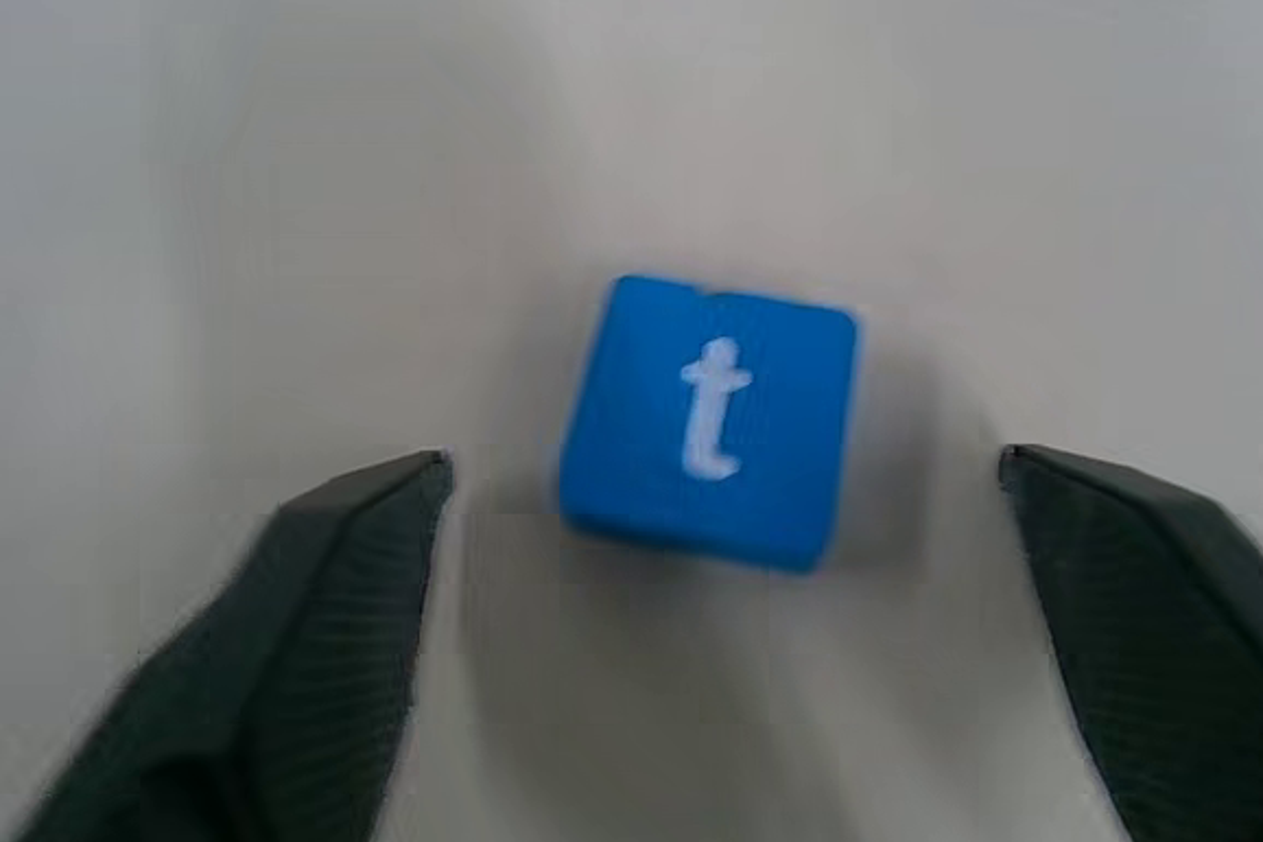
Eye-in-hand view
For my lab report, what is the width of the blue block near (706, 436)? Give it in cm.
about 3.2 cm
